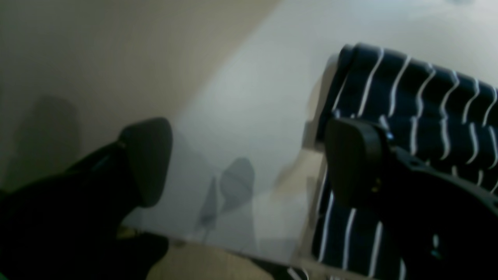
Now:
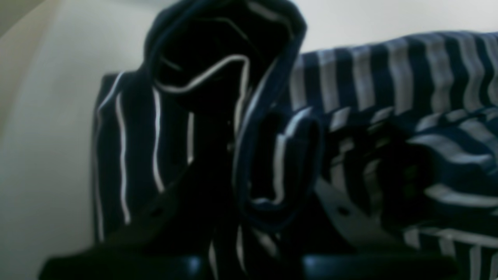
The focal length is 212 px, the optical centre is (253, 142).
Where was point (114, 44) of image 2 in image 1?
out of view
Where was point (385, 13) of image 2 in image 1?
out of view
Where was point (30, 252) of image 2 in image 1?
[283, 129]
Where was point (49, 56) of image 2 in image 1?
out of view
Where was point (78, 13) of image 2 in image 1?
out of view
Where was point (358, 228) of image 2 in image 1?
on the gripper
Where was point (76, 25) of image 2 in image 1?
out of view
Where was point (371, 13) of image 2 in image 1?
out of view
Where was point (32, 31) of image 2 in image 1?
out of view
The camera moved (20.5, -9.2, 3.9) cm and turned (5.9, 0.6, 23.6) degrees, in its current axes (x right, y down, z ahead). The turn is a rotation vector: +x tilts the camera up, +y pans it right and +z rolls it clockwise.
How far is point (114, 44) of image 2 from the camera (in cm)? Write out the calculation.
Match in image 1: out of view, so can't triangulate
Depth by eye ~ 19.6 cm
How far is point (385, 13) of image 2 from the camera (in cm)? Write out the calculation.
Match in image 1: out of view, so can't triangulate
Depth by eye ~ 20.0 cm
